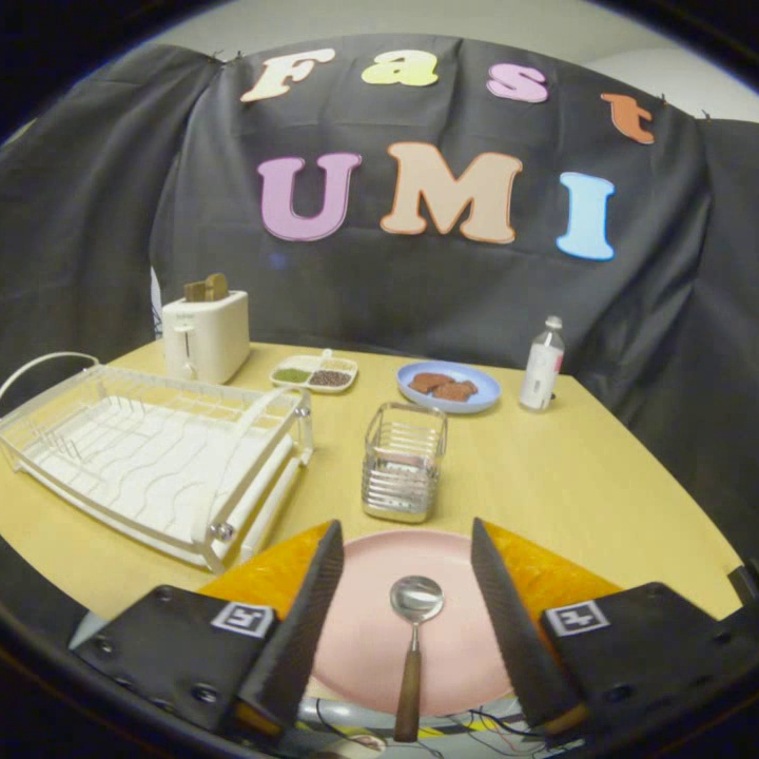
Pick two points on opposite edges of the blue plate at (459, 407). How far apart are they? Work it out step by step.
True span ~ 21.1 cm
Opposite edges: (396, 378), (500, 396)
Span in pixels = sqrt((500 - 396)**2 + (396 - 378)**2) = 106 px
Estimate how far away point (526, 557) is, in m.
0.106
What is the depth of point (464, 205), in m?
0.785
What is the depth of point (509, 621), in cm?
7.6
